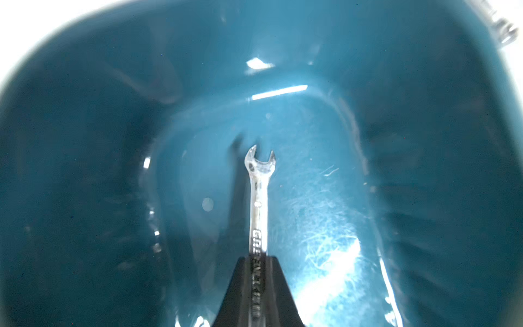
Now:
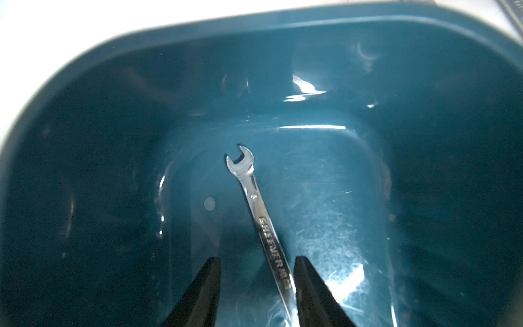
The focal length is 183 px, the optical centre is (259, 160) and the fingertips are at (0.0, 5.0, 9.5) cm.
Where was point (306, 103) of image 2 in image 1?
[268, 71]
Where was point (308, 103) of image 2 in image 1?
[270, 70]
